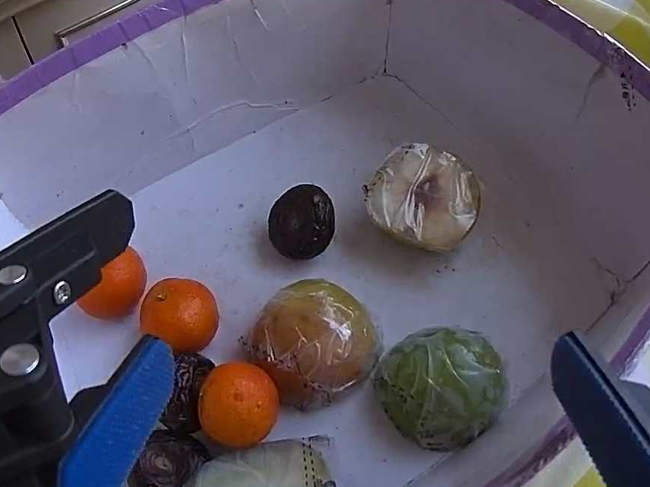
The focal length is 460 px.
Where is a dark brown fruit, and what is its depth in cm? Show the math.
Location: (300, 214)
Edges: (301, 184), (301, 259)
Apparent span = 259 - 184 = 75 px
Physical span ~ 4.1 cm
Distance from the camera = focal length * physical span / apparent span = 460 * 4.1 / 75 = 25.1 cm
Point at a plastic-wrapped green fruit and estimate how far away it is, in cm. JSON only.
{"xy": [442, 384], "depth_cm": 18.8}
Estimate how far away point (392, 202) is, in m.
0.249
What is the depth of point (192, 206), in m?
0.281
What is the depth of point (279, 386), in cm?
19.9
